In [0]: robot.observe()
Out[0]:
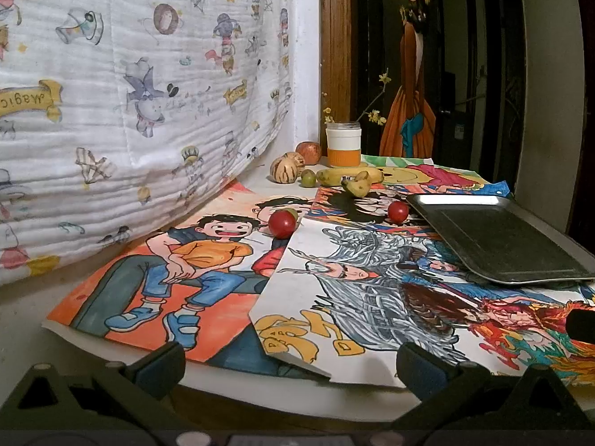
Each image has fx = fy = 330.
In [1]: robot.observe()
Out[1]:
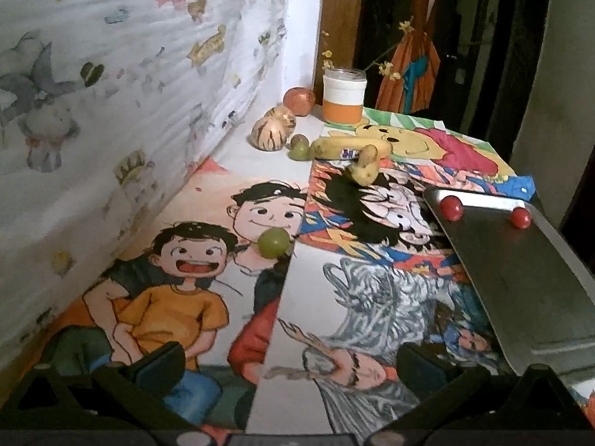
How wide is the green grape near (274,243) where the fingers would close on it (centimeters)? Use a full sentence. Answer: Measured across, the green grape near (274,243) comes to 3.1 cm.
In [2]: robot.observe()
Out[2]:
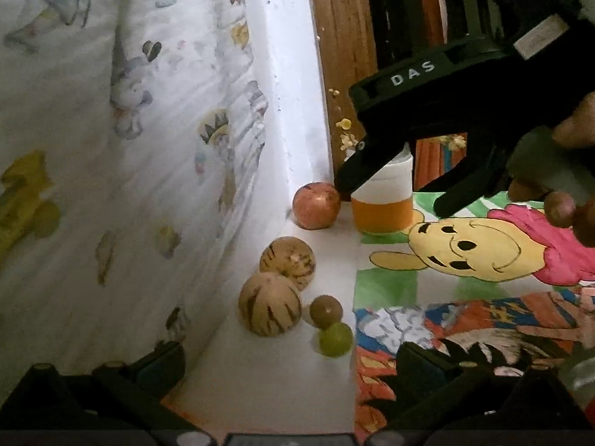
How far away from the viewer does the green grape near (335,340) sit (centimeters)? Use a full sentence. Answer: From where the picture was taken, the green grape near (335,340) is about 23.8 cm away.
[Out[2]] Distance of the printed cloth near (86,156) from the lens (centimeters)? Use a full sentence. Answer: The scene depth at the printed cloth near (86,156) is 11.0 cm.
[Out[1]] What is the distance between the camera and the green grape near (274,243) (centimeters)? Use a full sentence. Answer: Relative to the camera, the green grape near (274,243) sits at a depth of 27.9 cm.
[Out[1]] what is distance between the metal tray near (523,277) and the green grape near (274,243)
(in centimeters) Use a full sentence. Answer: A straight line from the metal tray near (523,277) to the green grape near (274,243) would be 26.8 cm long.
